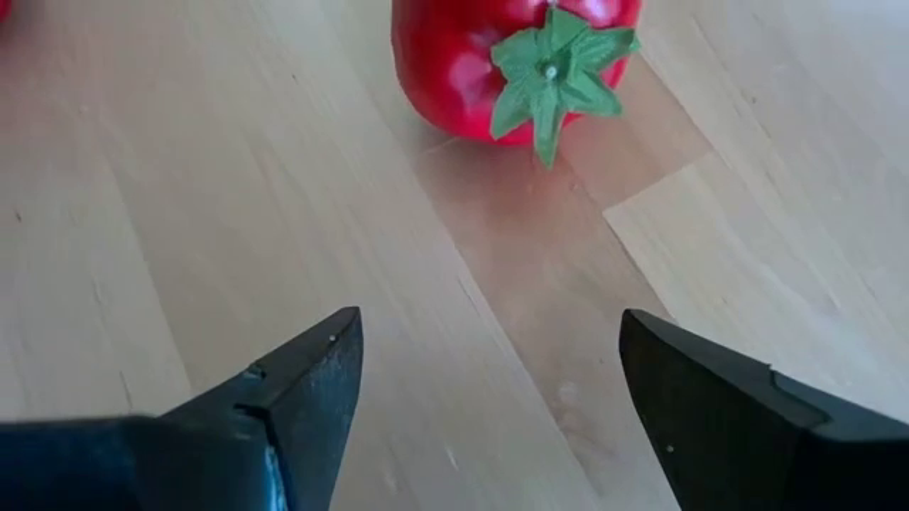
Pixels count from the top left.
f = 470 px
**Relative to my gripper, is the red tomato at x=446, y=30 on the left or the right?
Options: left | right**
left

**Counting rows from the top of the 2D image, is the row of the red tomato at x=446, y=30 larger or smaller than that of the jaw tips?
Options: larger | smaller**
smaller

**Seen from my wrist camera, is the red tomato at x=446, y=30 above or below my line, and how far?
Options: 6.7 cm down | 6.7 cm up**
6.7 cm up

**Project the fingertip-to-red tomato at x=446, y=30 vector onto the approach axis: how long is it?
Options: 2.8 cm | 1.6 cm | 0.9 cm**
2.8 cm

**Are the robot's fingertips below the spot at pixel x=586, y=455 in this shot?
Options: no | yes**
no

